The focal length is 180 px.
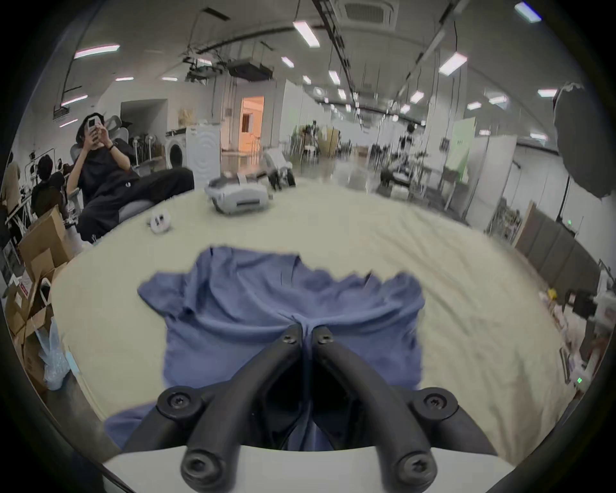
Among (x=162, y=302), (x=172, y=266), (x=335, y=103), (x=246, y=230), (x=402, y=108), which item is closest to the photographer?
(x=162, y=302)

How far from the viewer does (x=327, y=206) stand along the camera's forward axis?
662 millimetres

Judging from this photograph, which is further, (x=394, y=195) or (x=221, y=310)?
(x=394, y=195)

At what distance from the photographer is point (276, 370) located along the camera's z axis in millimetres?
64

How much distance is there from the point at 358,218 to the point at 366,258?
0.769 feet

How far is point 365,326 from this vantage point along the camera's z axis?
0.211 metres

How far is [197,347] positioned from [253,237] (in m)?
0.291

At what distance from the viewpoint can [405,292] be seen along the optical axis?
0.862 ft

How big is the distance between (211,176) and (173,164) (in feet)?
1.892

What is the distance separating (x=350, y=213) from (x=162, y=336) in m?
0.623

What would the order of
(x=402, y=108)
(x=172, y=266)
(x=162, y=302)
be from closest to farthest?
(x=162, y=302) < (x=172, y=266) < (x=402, y=108)

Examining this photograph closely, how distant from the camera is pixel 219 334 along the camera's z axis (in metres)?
0.181

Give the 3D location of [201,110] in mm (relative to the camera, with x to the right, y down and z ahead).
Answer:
(-3982, -5113, 4753)

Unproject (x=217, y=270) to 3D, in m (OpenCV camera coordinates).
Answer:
(-0.141, 0.036, 0.260)

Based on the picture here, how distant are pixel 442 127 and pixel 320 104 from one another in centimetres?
448.3

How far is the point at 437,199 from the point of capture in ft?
12.163

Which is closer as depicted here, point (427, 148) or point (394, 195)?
point (394, 195)

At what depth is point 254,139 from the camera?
19.757 feet

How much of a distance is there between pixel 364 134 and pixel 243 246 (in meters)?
7.152

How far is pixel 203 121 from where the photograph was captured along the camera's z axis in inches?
69.56

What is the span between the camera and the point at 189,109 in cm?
145.0

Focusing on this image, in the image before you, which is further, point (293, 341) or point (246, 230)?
point (246, 230)

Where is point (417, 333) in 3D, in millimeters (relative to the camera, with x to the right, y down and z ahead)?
(179, 143, 243)
